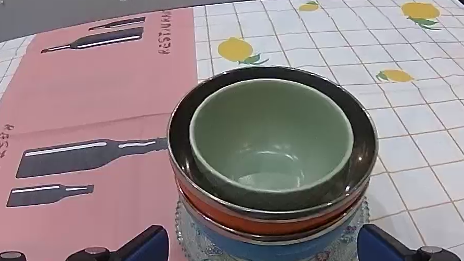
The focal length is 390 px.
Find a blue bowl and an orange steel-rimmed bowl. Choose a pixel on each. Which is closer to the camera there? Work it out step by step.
Blue bowl: at (276, 250), depth ≈ 22.1 cm
Orange steel-rimmed bowl: at (261, 221), depth ≈ 20.0 cm
Depths: 20.0 < 22.1
Closer: orange steel-rimmed bowl
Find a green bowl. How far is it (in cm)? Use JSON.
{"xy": [271, 146], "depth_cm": 27.0}
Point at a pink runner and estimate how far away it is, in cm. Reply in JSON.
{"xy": [79, 130], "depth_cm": 41.6}
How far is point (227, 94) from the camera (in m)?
0.259
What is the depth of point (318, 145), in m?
0.257
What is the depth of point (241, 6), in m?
0.648
